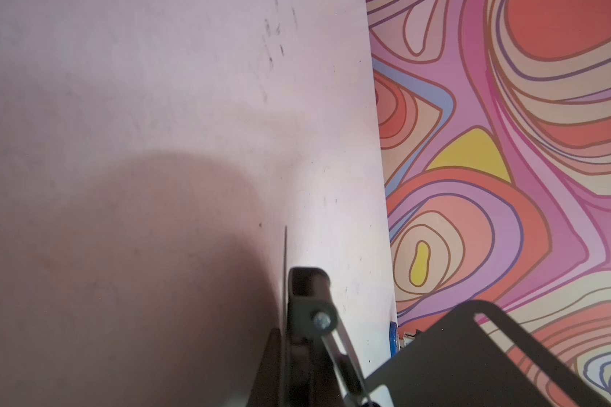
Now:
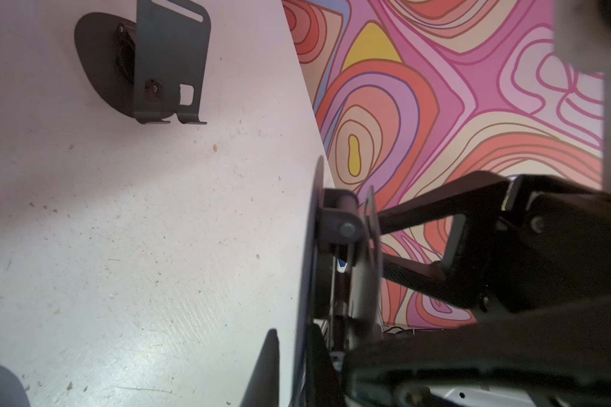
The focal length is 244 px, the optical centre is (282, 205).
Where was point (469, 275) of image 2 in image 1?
moved
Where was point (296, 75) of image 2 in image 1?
[380, 174]
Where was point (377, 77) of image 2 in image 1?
[473, 190]
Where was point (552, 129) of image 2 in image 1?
out of view
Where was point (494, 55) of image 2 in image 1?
out of view
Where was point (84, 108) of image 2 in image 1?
out of view
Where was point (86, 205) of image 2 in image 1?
out of view
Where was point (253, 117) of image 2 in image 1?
[353, 268]
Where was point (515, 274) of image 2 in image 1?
moved
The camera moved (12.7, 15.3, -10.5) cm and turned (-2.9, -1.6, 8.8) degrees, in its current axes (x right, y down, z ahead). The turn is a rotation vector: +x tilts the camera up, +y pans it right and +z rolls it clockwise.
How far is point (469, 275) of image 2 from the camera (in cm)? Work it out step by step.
Match in image 1: it moved, so can't triangulate
Estimated depth: about 13.1 cm
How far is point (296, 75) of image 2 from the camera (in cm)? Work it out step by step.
Match in image 1: (380, 174)
Lens distortion: small, but non-square pixels can throw off triangulation
Estimated depth: about 48.3 cm
